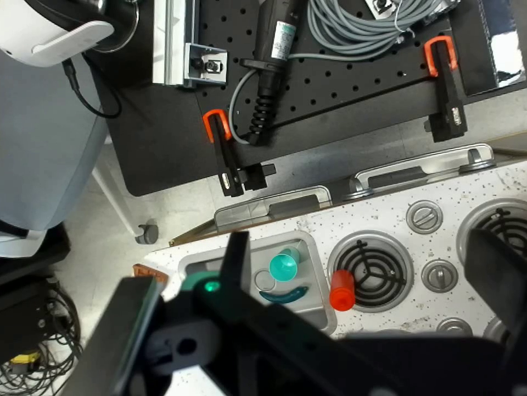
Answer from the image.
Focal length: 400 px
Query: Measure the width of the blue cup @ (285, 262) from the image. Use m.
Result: 0.043 m or so.
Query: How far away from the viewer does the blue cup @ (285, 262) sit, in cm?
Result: That's 64.7 cm.
